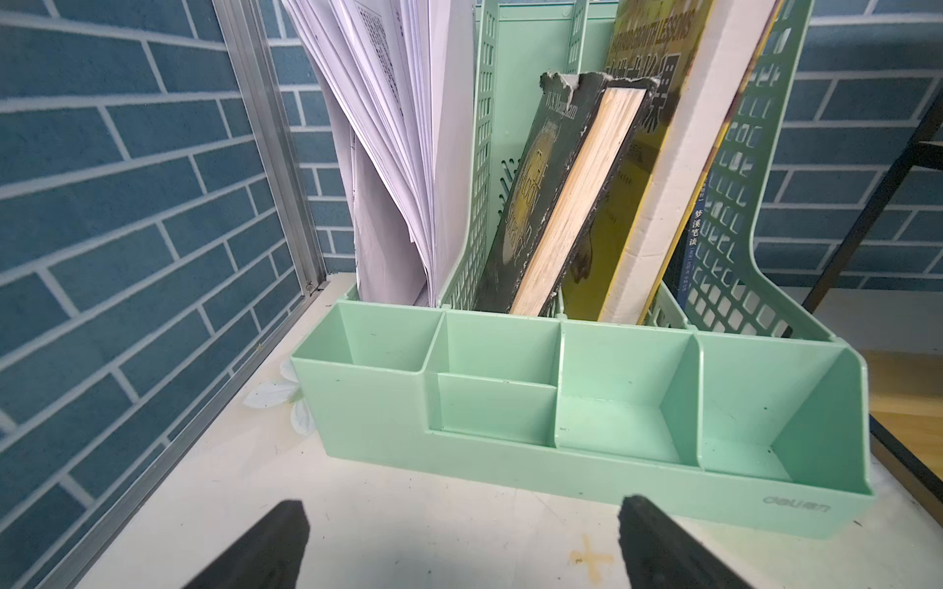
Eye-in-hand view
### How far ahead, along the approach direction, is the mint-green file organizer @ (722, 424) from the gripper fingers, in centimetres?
11.6cm

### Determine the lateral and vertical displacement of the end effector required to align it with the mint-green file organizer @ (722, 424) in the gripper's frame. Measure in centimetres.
Right: 18.7cm, down: 8.4cm

